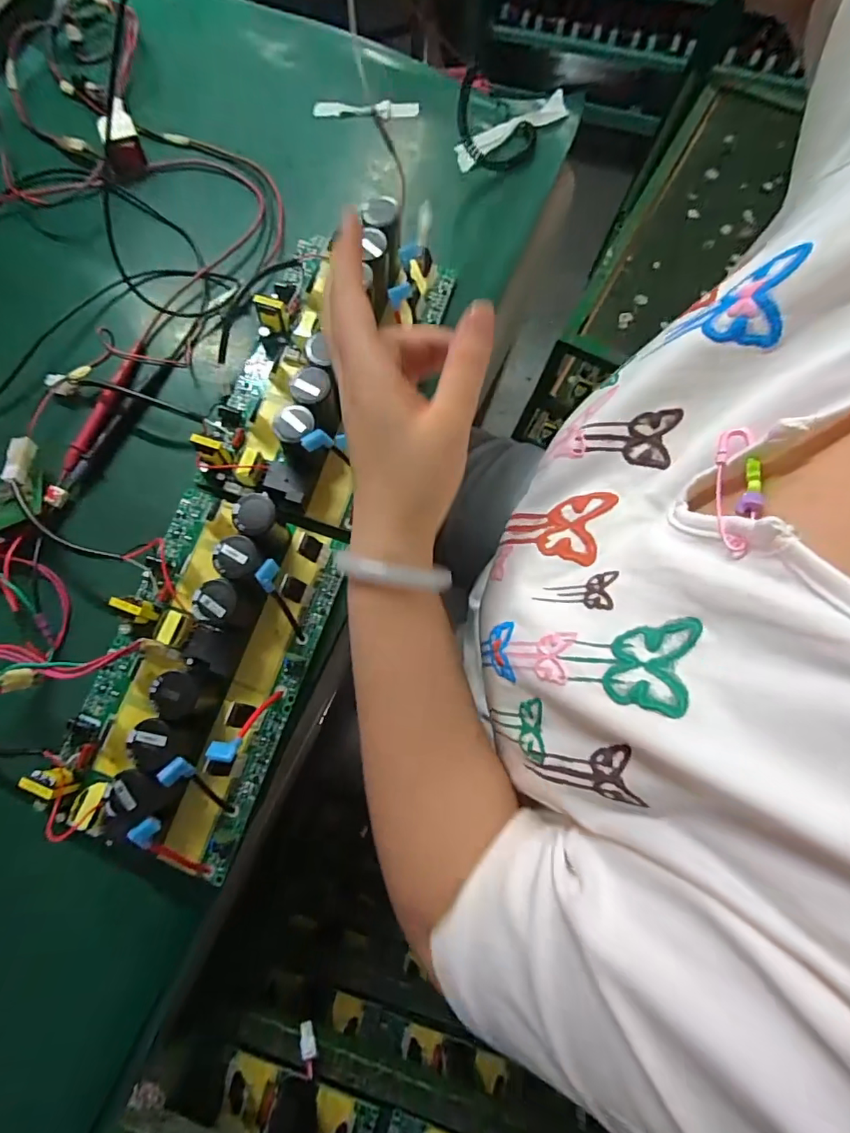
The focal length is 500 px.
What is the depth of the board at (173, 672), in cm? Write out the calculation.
Edge pixels: (239, 503), (104, 841)
Real size ≈ 24.1 cm
Size in pixels = sqrt((239 - 104)^2 + (841 - 503)^2) = 364 px
Depth = focal length * real size / size in pixels = 500 * 24.1 / 364 = 33.1 cm
